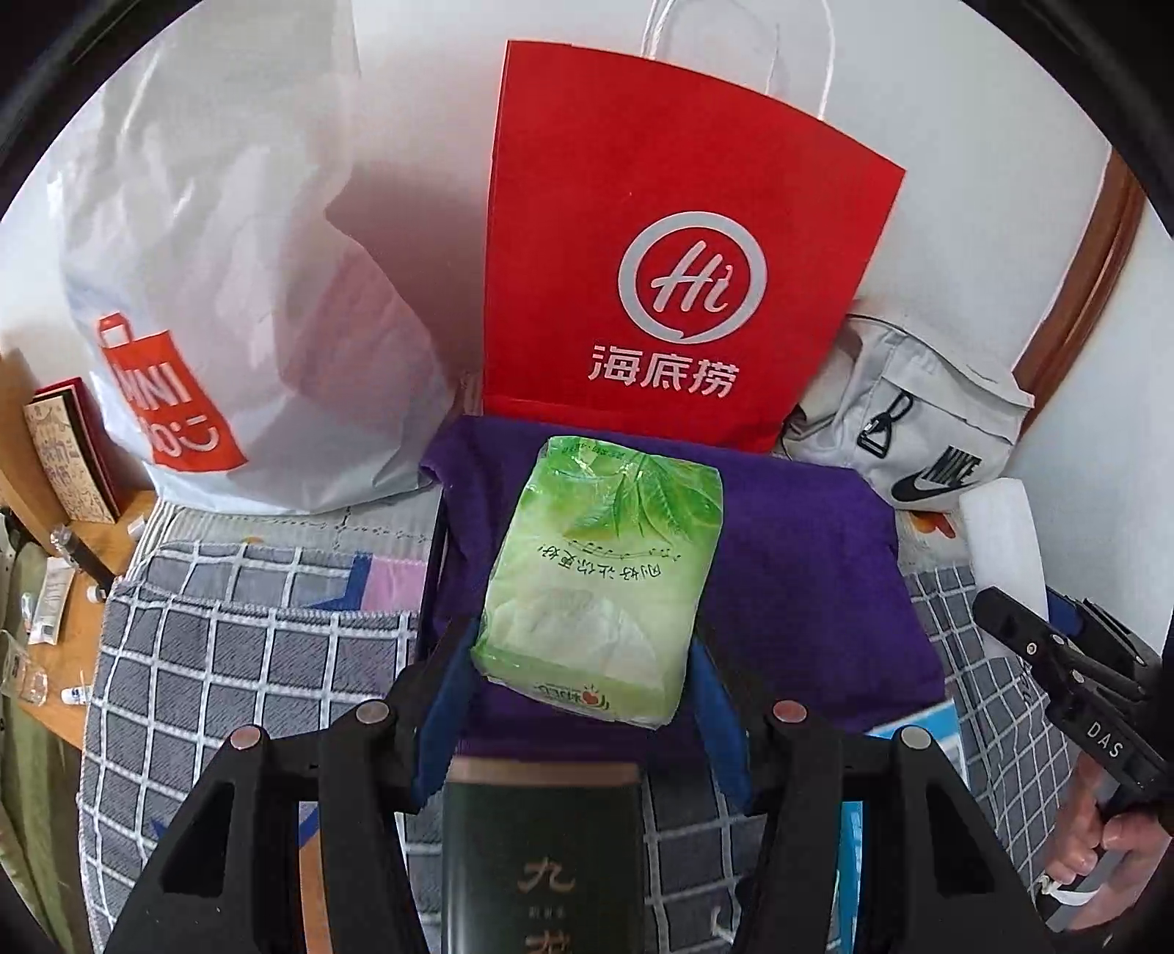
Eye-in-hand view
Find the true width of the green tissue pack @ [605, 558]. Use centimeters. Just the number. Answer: 5.2
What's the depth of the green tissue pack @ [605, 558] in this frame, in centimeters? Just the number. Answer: 11.3
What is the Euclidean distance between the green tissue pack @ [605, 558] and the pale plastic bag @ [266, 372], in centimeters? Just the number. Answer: 15.5
